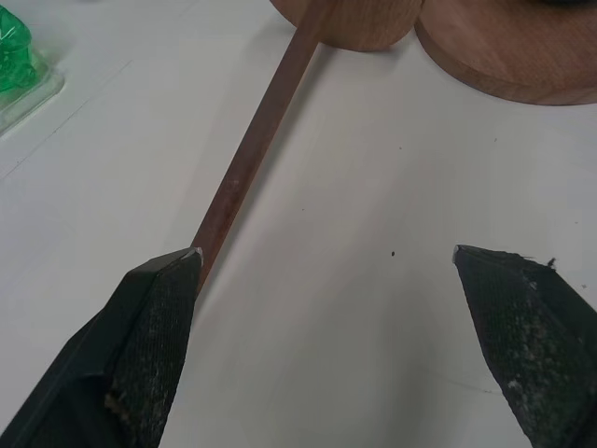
depth of the spot at x=336, y=311
(in centimeters) A rough figure will do. Spell it out.

sixteen centimetres

quick check: the spot at x=338, y=225 or the spot at x=164, y=287 closer to cam?

the spot at x=164, y=287

Need to know the nearer one: the spot at x=167, y=301 or the spot at x=293, y=82.

the spot at x=167, y=301

What's the straight distance from the spot at x=164, y=287 over to the spot at x=336, y=311, in centimeters? A rough figure will do. Spell it out.

ten centimetres

Give the 3D distance separating the spot at x=150, y=191 and the spot at x=338, y=225. (in centimeters) A rough figure will do. Spell it out.

eleven centimetres

Find the depth of the spot at x=150, y=191. (in centimeters) A rough figure will do. Spell it out.

twenty-one centimetres

